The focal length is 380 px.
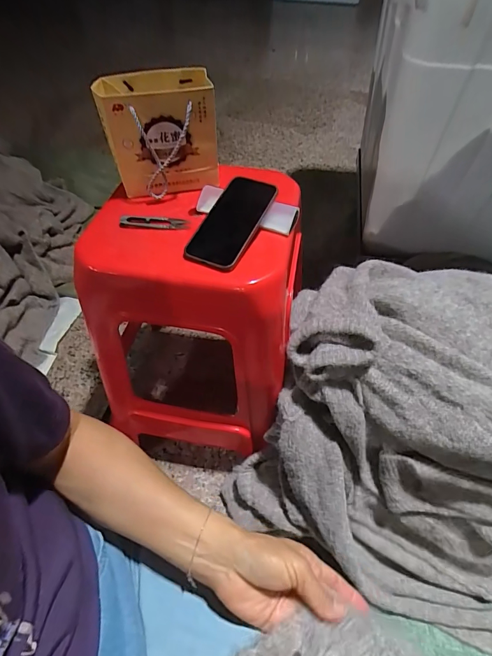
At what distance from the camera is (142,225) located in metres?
0.544

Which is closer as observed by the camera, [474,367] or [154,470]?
[154,470]

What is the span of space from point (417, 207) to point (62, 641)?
2.979 feet

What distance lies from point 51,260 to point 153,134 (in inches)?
28.53

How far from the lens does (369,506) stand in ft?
2.067

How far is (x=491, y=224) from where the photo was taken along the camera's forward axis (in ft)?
2.715

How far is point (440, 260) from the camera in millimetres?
930

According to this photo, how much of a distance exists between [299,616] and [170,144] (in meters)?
0.576

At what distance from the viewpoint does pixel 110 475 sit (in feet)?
1.186

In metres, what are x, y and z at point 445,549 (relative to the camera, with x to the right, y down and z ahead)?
(0.326, 0.362, 0.615)

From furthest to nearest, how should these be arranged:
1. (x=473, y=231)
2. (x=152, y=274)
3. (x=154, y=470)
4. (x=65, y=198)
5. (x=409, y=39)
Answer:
(x=65, y=198)
(x=473, y=231)
(x=409, y=39)
(x=152, y=274)
(x=154, y=470)

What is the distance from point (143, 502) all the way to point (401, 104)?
83.3 cm

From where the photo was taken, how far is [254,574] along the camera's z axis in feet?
1.076

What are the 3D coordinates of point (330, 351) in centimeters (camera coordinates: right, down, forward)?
(12.5, 3.4, 55.8)

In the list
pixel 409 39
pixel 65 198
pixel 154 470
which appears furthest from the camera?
pixel 65 198

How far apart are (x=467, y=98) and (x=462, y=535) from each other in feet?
2.384

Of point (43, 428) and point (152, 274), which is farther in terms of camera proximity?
point (152, 274)

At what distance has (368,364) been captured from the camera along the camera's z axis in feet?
1.826

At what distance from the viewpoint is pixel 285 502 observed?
2.218 feet

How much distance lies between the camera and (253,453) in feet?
2.399

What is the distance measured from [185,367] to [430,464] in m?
0.599

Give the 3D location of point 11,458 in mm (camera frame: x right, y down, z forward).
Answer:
(-174, 97, 278)

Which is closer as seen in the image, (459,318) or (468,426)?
(468,426)
